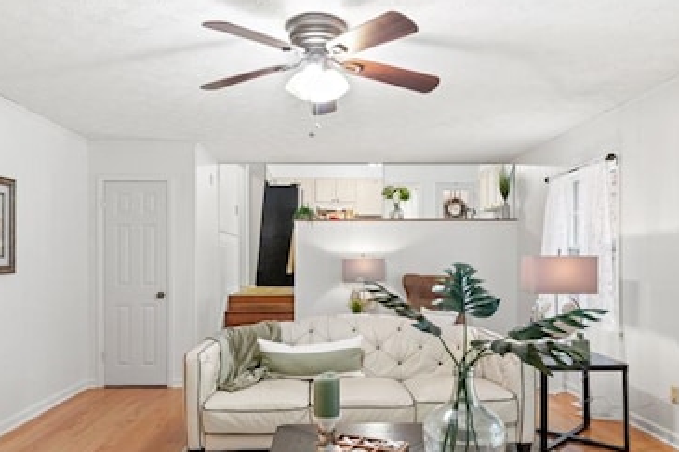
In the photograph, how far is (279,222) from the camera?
956 centimetres

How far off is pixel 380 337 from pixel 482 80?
1.85 meters

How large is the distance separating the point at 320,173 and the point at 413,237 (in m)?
3.21

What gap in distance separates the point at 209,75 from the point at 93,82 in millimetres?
809

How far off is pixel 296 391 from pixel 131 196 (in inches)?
124

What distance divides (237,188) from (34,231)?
3.85m

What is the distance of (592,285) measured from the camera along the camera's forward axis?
3626mm

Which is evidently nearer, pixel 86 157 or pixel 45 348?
pixel 45 348

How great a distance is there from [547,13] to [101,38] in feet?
7.39

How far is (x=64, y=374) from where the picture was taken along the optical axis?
15.9ft

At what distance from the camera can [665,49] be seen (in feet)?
10.4

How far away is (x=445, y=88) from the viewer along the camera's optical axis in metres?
3.92

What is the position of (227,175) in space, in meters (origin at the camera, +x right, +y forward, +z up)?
(-1.46, 7.42, 0.63)

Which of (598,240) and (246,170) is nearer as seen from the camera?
(598,240)

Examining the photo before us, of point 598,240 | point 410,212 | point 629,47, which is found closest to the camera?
point 629,47

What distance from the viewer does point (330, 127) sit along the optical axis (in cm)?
501

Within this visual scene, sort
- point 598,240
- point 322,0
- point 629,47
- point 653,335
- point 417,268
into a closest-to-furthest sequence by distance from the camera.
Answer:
point 322,0
point 629,47
point 653,335
point 598,240
point 417,268

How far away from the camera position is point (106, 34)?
2995 millimetres

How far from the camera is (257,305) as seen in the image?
6862mm

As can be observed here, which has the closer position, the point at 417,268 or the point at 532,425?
the point at 532,425

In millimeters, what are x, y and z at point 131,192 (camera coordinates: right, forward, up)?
(-2026, 5527, 309)

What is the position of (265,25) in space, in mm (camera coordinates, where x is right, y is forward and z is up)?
(-367, 2868, 981)

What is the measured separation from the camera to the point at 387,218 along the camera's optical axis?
651cm
